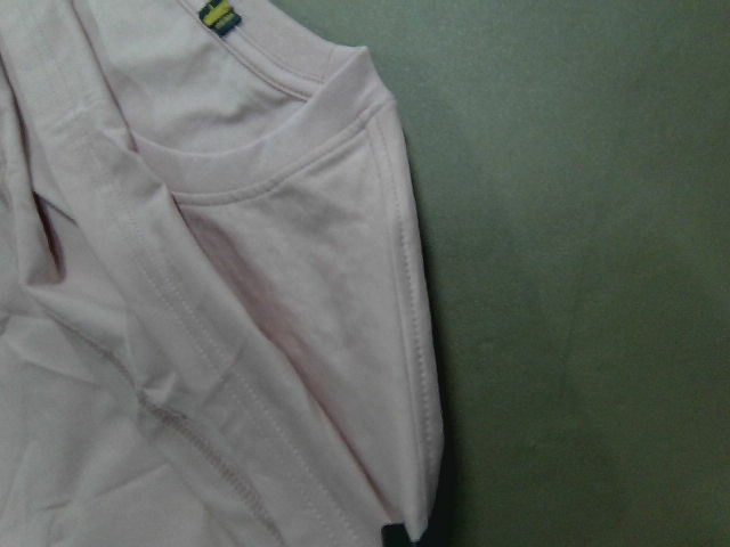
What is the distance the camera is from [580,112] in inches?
6.94

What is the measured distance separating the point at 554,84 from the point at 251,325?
5.34 inches

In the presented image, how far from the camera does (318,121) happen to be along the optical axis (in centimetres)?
19.6

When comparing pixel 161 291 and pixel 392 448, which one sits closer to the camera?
pixel 392 448

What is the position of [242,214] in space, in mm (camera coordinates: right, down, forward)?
(-47, -22, 201)

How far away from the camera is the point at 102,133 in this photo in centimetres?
21.3

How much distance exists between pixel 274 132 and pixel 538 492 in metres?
0.157

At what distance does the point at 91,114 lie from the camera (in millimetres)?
215

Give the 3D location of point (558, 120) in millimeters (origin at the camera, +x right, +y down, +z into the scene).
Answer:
(65, -51, 178)

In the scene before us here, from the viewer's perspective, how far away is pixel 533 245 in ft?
0.579

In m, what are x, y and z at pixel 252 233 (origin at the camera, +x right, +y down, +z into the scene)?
(-0.043, -0.015, 0.199)

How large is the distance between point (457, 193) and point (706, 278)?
0.269 feet

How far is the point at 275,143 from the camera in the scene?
19.9cm

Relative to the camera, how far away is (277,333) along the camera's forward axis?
0.193 meters

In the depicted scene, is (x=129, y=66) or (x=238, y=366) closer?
(x=238, y=366)

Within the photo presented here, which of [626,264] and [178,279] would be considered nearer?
[626,264]

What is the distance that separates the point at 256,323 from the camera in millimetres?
195

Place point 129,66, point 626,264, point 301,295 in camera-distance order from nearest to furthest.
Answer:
point 626,264 → point 301,295 → point 129,66

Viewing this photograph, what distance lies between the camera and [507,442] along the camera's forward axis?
174mm

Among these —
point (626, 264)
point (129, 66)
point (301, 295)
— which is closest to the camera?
point (626, 264)

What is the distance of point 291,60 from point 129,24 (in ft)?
0.249

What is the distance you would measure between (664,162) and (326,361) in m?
0.130

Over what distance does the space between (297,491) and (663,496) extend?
4.69 inches
